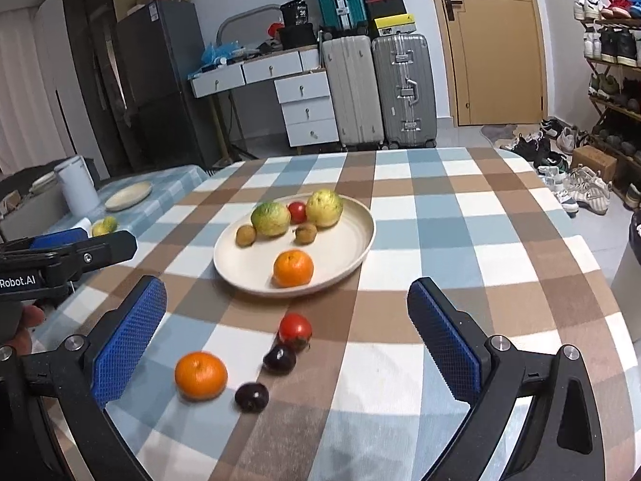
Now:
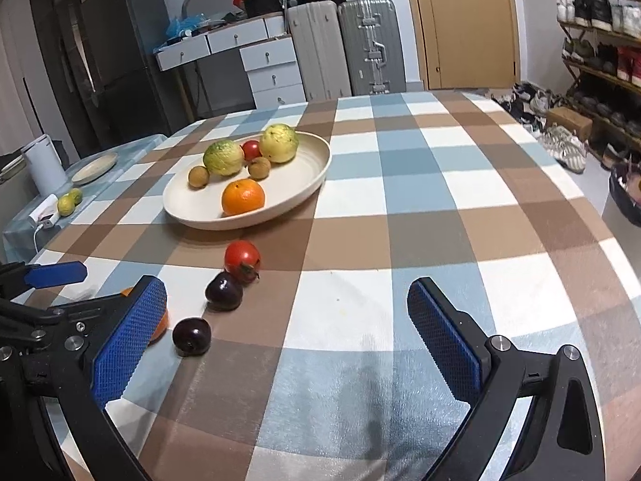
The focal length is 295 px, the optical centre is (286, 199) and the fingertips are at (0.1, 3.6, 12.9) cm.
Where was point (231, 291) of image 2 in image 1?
[287, 360]
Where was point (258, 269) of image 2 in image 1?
[309, 339]
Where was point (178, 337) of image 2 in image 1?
[240, 398]
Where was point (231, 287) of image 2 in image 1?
[287, 357]
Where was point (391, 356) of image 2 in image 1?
[418, 419]
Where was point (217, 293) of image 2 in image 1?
[274, 362]
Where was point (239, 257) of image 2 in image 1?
[294, 331]
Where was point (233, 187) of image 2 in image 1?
[285, 258]
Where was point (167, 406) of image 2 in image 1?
[228, 453]
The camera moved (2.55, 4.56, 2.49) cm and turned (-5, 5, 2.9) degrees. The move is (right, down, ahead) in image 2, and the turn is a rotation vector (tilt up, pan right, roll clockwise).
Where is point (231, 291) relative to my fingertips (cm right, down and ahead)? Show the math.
Same point in image 1: (287, 360)
Lens distortion: too large to triangulate
Depth by eye ~ 19.0 cm
Right of the camera ~ -3.7 cm
Down from the camera ~ 6.2 cm
From the fingertips = (right, down, depth) - fingertips = (-3.7, 6.2, 19.0) - (0.1, 3.6, 12.9) = (-3.8, 2.6, 6.1) cm
If I closed now, would that point be between the fingertips? no
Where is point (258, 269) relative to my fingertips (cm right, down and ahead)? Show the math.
Same point in image 1: (309, 339)
Lens distortion: too large to triangulate
Depth by eye ~ 21.3 cm
Right of the camera ~ -2.1 cm
Down from the camera ~ 5.2 cm
From the fingertips = (right, down, depth) - fingertips = (-2.1, 5.2, 21.3) - (0.1, 3.6, 12.9) = (-2.2, 1.6, 8.4) cm
If I closed now, would that point be between the fingertips? no
